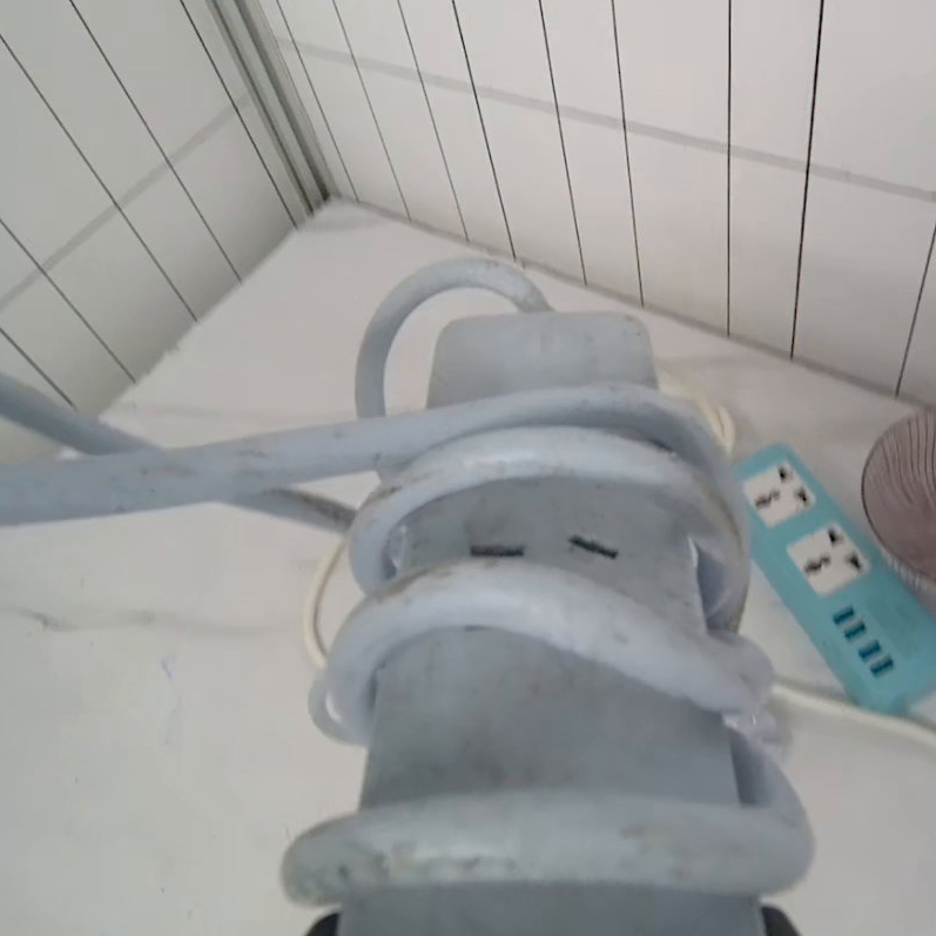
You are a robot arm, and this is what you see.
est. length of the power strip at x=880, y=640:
16.0 centimetres
